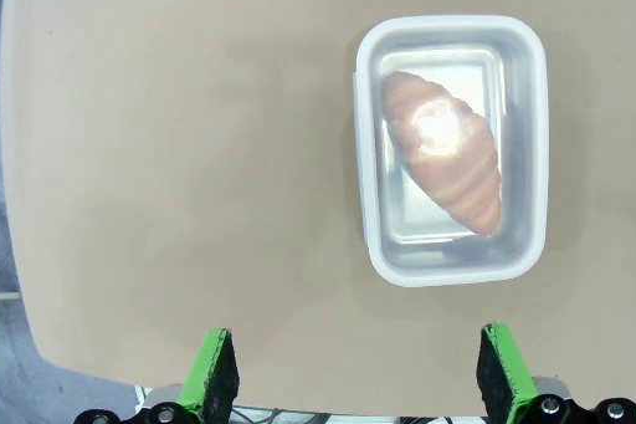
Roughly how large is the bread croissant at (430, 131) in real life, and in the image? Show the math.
Actual size ≈ 12.6 cm
Endpoints: (383, 83), (499, 200)
Size in the image = sqrt((499 - 383)^2 + (200 - 83)^2) = 165 px
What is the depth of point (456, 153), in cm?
31.0
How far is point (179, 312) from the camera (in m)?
0.412
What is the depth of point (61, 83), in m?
0.356
